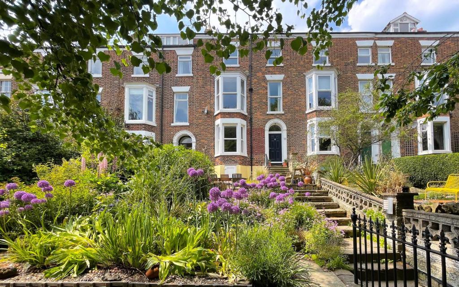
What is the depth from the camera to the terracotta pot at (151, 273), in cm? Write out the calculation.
Opposite edges: (154, 265), (154, 279)
Real span across the view ≈ 18.4 cm
Span in the image = 279 − 265 = 14 px
Focal length ≈ 270 px
Depth = focal length × real span ÷ span in the image = 270 × 18.4 ÷ 14 = 354.9 cm
